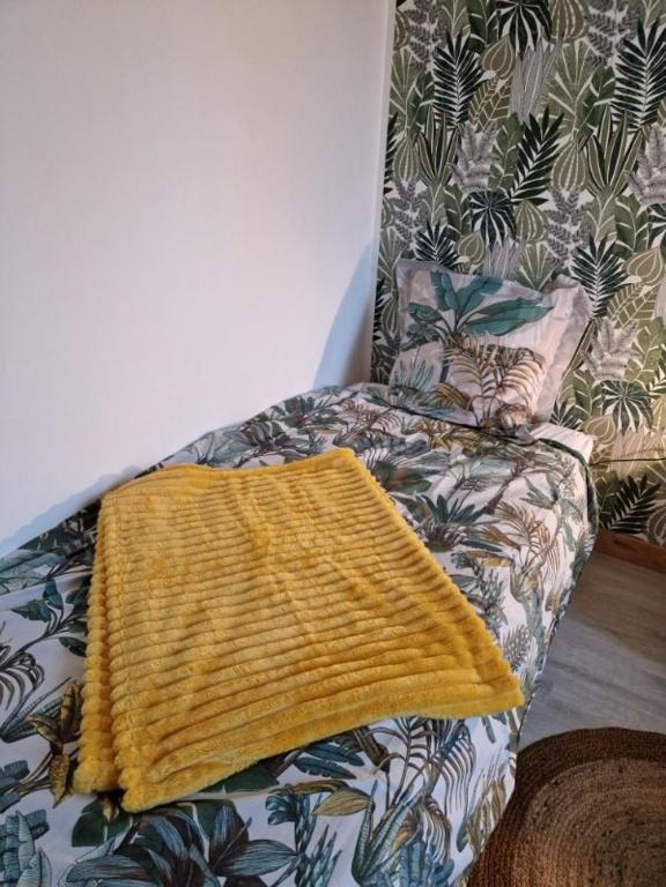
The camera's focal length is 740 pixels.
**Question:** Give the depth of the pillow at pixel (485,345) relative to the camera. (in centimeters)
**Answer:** It's about 229.9 cm away.

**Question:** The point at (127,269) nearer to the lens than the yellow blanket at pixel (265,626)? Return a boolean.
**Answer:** False

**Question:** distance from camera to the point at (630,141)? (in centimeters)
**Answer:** Around 210.5 cm.

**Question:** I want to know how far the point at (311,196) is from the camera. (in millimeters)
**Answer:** Somewhere near 2290 mm.

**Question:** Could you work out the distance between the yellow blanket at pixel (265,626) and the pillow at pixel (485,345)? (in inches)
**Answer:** approx 48.8 in

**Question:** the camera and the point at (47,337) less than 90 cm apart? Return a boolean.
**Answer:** False

